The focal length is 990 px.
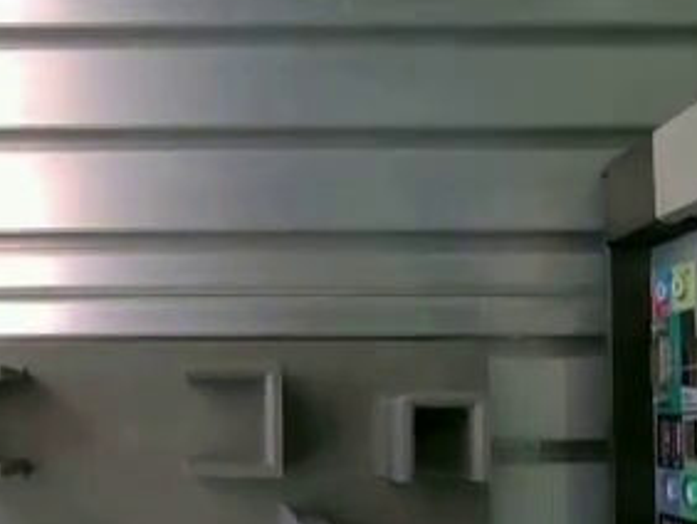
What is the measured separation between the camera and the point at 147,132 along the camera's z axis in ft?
1.239

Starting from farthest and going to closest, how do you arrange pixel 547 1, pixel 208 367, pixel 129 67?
1. pixel 547 1
2. pixel 129 67
3. pixel 208 367

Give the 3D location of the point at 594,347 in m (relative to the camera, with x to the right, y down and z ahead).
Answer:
(0.092, 0.033, 0.386)

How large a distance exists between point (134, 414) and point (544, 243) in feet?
0.551

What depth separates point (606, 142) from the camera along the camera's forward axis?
0.398 m

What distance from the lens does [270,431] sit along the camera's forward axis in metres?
0.320

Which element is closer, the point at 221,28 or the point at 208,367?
the point at 208,367

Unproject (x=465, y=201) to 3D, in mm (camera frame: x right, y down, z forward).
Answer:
(43, -22, 388)

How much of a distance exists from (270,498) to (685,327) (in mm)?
154

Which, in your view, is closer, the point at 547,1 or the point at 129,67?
the point at 129,67

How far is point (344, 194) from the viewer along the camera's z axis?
1.254 feet

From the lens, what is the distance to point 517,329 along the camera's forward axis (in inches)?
15.05

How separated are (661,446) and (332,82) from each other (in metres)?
0.180

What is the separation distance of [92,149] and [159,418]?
0.350ft

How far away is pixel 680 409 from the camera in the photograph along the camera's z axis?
346 mm

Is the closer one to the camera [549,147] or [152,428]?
[152,428]

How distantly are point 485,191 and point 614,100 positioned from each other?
0.061 metres

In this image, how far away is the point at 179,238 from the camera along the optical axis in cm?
37.2

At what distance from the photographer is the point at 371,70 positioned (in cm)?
39.1

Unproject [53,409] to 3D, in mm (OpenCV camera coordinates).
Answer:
(-109, 54, 349)

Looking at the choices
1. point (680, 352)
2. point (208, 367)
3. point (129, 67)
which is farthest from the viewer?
point (129, 67)

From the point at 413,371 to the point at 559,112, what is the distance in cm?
11.5

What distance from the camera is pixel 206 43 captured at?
385mm
